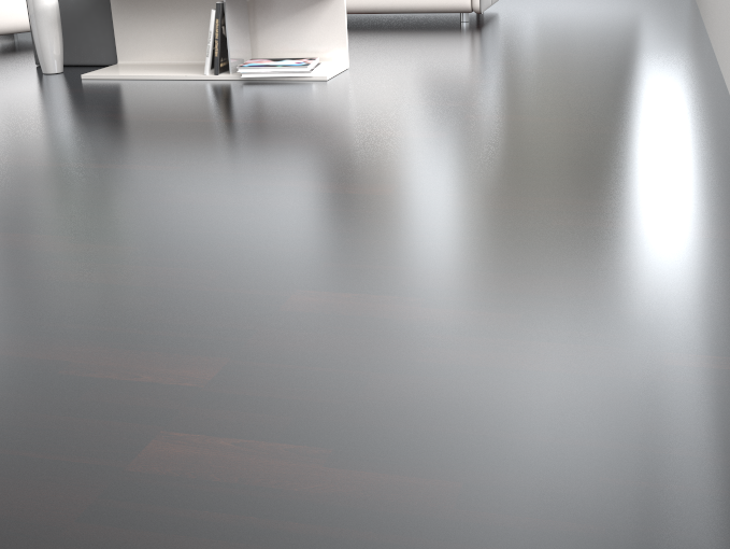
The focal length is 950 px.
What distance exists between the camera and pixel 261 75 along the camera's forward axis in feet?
11.2

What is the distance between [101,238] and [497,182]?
0.82 m

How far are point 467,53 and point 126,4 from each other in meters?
1.39

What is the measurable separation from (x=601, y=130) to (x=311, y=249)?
111 cm

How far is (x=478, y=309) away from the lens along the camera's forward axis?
54.6 inches

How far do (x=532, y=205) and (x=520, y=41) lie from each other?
2.56 meters

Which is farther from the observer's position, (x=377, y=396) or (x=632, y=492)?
(x=377, y=396)

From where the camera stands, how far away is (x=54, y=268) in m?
1.65

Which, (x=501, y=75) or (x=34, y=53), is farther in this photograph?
(x=34, y=53)

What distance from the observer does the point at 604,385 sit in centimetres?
115

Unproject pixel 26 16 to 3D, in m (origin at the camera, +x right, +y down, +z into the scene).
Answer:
(-1.67, -1.28, 4.74)

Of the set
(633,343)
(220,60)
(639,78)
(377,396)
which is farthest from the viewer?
(220,60)

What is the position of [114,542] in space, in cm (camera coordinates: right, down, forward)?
(-23, 25, 92)

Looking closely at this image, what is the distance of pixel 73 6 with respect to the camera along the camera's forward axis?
12.7 feet

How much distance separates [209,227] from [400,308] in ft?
1.83

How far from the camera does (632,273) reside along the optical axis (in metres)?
1.49

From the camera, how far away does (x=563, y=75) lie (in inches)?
130

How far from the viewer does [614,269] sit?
1509mm

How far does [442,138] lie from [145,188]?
78cm

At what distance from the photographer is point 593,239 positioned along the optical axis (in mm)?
1650

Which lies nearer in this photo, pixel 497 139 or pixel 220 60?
pixel 497 139

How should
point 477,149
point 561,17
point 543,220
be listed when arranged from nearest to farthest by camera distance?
point 543,220 < point 477,149 < point 561,17

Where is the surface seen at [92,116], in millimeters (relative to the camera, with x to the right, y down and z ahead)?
(-824, -481, 2914)
